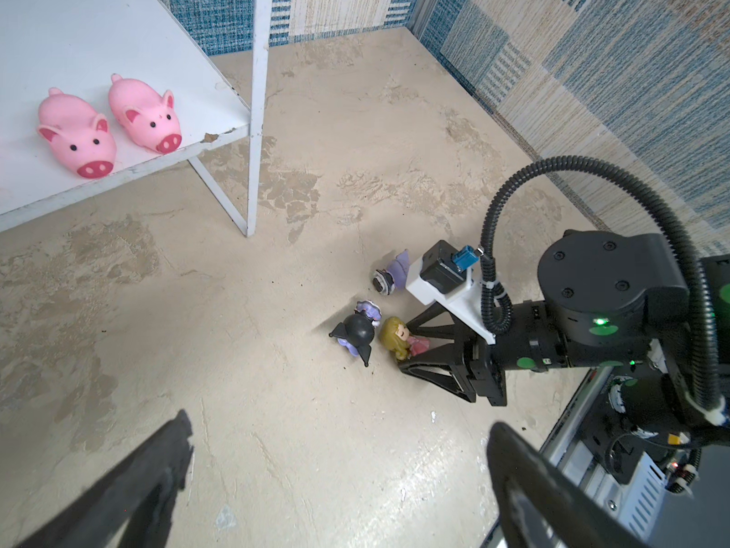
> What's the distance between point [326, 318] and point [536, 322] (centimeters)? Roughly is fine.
about 21 centimeters
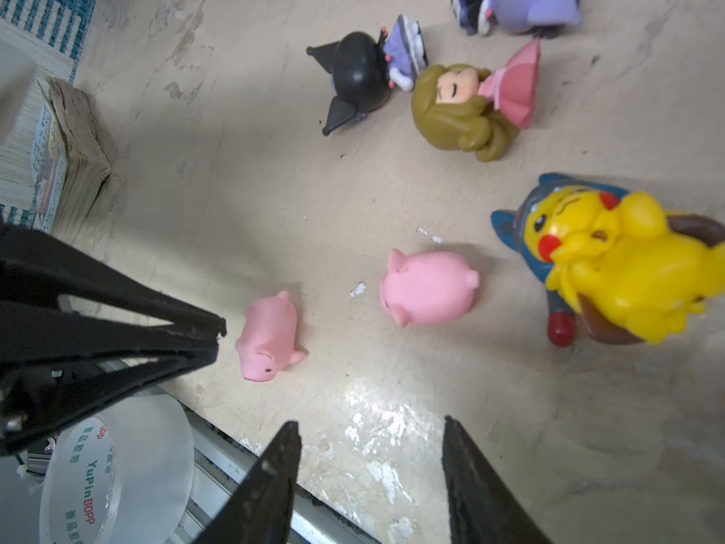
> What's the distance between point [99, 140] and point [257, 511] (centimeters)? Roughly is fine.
about 51 centimeters
